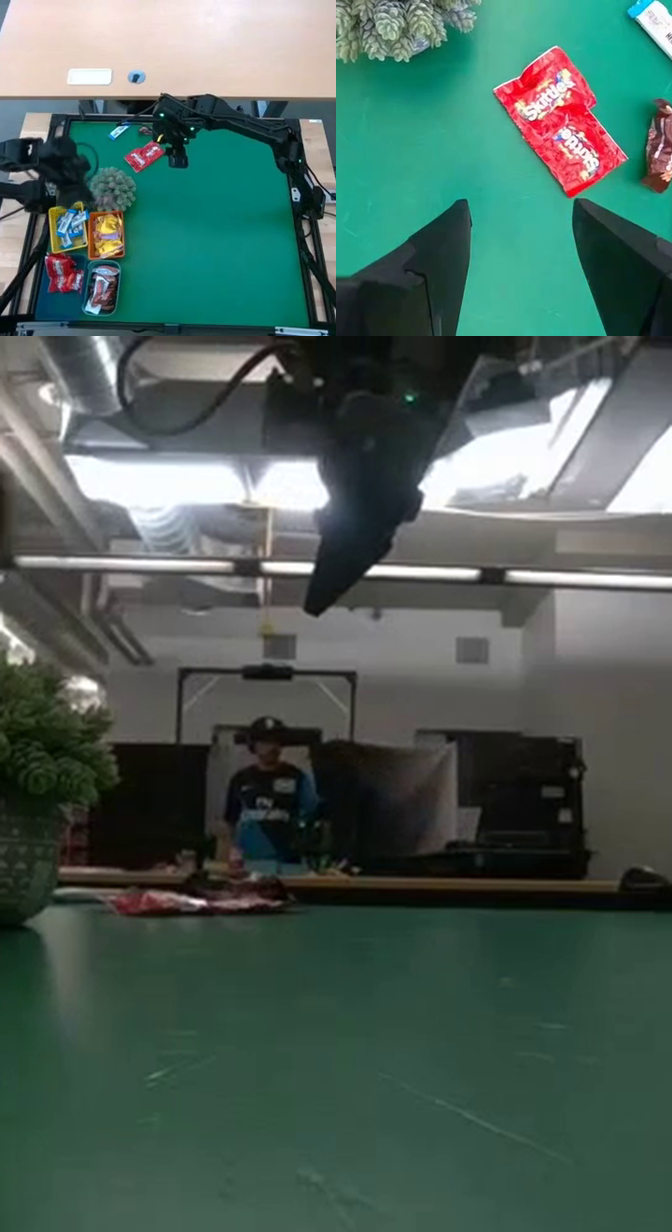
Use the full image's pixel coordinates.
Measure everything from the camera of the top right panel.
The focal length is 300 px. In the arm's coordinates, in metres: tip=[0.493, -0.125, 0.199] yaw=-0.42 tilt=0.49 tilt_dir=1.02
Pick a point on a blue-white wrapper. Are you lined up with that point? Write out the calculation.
Blue-white wrapper: pixel (668, 35)
Going straight down, the gripper lands at: (487, 209)
Gap right in the image ≈ 0.189 m
Gap up in the image ≈ 0.183 m
Image right, in the arm's axes = (cos(yaw), sin(yaw)) = (cos(-0.42), sin(-0.42)) = (0.913, -0.408)
Image up, in the arm's axes = (-sin(yaw), cos(yaw)) = (0.408, 0.913)
Move = gap right × image right + gap up × image up = 0.189 × (0.913, -0.408) + 0.183 × (0.408, 0.913) = (0.247, 0.090) m
New position = tip + move = (0.493, -0.125) + (0.247, 0.090) = (0.740, -0.035) m
Distance to move = √(0.247² + 0.090²) = 0.263 m
Lined up (within 0.02 m)? 0.263 ≥ 0.02, so no
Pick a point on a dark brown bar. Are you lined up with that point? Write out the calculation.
Dark brown bar: pixel (662, 145)
Going straight down, the gripper lands at: (487, 209)
Gap right in the image ≈ 0.171 m
Gap up in the image ≈ 0.064 m
Image right, in the arm's axes = (cos(yaw), sin(yaw)) = (cos(-0.42), sin(-0.42)) = (0.913, -0.408)
Image up, in the arm's axes = (-sin(yaw), cos(yaw)) = (0.408, 0.913)
Move = gap right × image right + gap up × image up = 0.171 × (0.913, -0.408) + 0.064 × (0.408, 0.913) = (0.182, -0.011) m
New position = tip + move = (0.493, -0.125) + (0.182, -0.011) = (0.675, -0.136) m
Distance to move = √(0.182² + (-0.011)²) = 0.182 m
Lined up (within 0.02 m)? 0.182 ≥ 0.02, so no
